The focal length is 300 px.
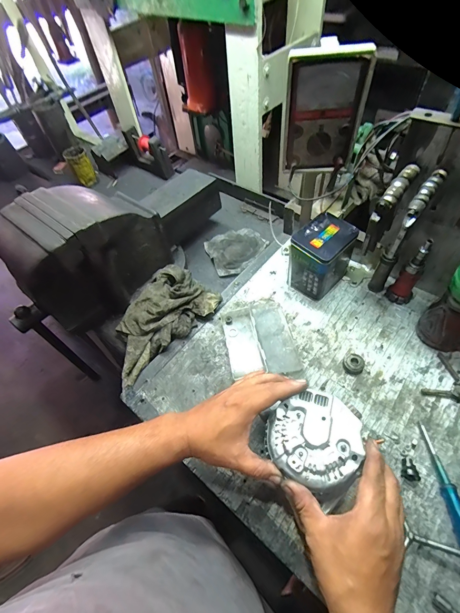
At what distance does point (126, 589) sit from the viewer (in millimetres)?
264

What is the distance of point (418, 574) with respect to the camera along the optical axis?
0.407 metres

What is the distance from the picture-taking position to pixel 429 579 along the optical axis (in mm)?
403

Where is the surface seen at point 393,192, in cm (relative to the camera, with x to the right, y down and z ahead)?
(25.5, -17.8, 46.8)

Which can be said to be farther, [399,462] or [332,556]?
[399,462]

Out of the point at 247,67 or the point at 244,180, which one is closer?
the point at 247,67

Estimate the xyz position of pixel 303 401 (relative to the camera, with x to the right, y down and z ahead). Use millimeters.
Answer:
(96, 124, 393)

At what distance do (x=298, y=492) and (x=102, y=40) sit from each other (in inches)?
59.89

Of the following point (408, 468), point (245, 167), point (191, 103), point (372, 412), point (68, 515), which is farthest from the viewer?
point (191, 103)

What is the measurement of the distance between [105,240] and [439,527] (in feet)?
2.375

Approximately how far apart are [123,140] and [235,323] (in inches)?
34.34

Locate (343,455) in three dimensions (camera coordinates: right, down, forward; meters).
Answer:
(0.135, 0.177, 0.357)

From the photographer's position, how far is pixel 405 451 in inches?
19.29

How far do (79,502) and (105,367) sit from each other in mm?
1431

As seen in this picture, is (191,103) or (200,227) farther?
(191,103)

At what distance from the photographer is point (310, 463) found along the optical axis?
35.3cm

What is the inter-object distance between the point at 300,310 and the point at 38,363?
1561 mm

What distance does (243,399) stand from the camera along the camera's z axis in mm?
386

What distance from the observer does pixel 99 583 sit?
265 millimetres

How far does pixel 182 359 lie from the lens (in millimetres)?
633

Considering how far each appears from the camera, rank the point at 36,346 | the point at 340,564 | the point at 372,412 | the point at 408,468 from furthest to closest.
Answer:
the point at 36,346
the point at 372,412
the point at 408,468
the point at 340,564

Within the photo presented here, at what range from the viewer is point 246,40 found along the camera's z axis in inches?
28.93

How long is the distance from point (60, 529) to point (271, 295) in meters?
0.546
